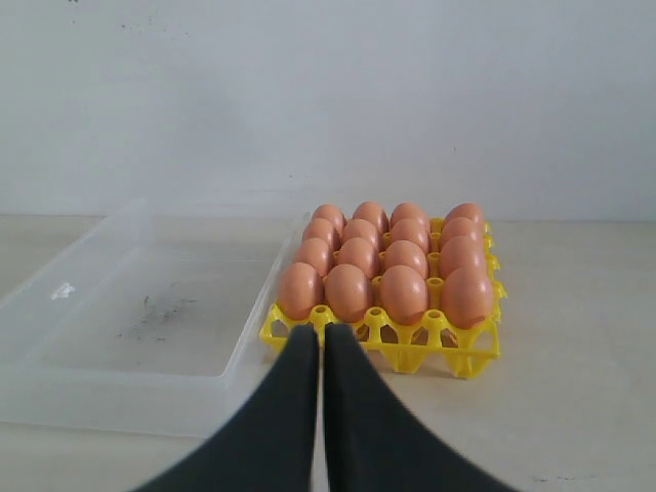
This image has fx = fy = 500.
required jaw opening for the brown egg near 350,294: 0.039 meters
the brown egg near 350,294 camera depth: 0.424 meters
